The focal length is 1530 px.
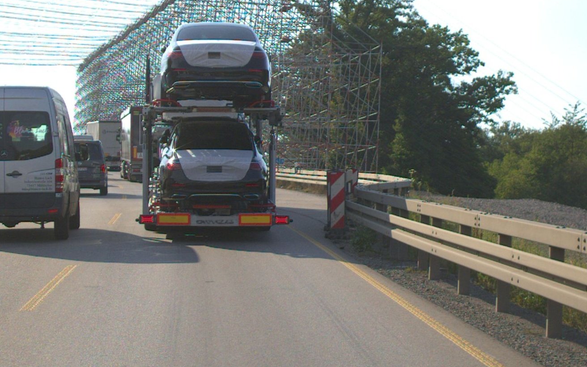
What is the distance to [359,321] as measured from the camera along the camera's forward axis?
46.2ft

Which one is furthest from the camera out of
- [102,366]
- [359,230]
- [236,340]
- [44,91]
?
[359,230]

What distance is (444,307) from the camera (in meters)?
15.3

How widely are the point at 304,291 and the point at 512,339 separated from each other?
4.42 m

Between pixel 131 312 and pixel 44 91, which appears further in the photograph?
pixel 44 91

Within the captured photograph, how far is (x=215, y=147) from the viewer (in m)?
25.5

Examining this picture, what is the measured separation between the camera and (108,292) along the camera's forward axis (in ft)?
54.4

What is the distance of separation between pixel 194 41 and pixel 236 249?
140 inches

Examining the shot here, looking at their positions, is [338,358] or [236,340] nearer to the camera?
[338,358]

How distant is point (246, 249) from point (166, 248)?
1315mm

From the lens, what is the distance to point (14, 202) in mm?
24997

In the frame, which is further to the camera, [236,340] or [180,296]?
[180,296]

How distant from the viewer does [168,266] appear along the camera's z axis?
2052cm

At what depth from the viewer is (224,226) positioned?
27.3 metres

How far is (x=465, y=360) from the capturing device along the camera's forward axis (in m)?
11.4

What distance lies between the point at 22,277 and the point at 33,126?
668cm

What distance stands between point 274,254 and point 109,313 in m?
8.81

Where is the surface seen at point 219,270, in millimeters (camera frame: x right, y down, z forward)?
(-957, 1119, 19770)

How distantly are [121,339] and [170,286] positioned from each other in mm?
4922

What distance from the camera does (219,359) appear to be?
1140 cm

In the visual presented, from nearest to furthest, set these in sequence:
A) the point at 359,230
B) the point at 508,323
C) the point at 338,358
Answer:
the point at 338,358 < the point at 508,323 < the point at 359,230

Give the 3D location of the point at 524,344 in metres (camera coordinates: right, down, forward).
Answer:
(1.89, 1.31, 12.63)

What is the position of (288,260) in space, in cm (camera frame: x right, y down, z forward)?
(-7, 108, 2164)
